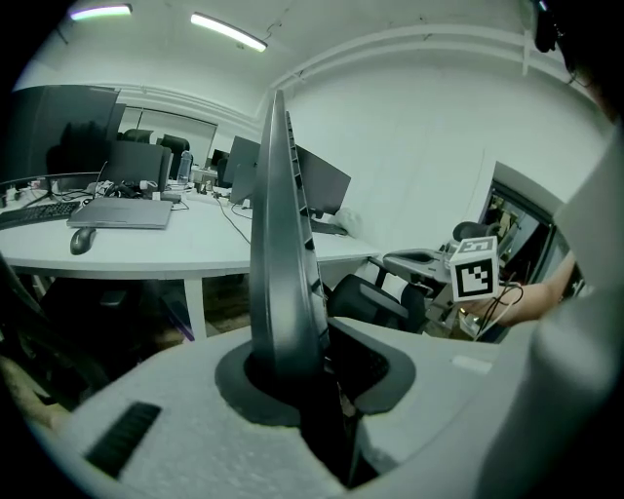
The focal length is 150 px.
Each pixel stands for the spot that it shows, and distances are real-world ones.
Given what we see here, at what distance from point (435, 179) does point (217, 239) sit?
1.502 metres

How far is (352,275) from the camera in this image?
1075mm

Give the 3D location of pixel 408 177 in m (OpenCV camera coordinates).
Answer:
(0.829, -0.603, 1.080)

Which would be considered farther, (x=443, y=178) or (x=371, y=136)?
(x=371, y=136)

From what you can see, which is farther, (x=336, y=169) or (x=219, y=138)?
(x=219, y=138)

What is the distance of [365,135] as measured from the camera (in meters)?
1.315

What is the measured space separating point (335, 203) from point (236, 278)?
1186 millimetres

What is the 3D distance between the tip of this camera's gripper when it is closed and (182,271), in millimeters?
373

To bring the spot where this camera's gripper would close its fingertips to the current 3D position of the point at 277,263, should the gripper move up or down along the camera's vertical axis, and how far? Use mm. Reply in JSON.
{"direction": "up", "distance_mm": 44}

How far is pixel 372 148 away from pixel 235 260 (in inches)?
63.04

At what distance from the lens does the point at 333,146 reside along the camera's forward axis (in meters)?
1.579

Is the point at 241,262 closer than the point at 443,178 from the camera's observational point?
Yes

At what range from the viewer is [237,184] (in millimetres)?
763

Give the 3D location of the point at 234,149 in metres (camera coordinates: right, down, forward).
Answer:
(-0.519, -0.650, 0.807)

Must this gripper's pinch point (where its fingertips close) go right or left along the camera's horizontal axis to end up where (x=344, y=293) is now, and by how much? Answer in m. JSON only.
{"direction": "right", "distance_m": 0.179}

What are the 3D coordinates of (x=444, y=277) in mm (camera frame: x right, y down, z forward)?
(195, 45, 174)

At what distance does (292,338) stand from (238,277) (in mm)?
1521

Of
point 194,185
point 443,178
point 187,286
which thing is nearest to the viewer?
point 187,286

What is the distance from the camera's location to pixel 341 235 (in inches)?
44.80

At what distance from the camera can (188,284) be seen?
1.088ft

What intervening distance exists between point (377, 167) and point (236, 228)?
1359 mm

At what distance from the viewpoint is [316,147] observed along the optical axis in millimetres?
1761

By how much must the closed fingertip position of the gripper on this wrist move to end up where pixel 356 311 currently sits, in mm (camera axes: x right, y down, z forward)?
(225, 290, 620)

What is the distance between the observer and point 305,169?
0.880 metres

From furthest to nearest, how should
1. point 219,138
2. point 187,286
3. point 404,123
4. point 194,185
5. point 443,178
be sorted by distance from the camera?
point 219,138
point 404,123
point 443,178
point 194,185
point 187,286

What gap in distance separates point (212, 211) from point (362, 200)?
1.247 m

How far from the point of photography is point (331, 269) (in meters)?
1.543
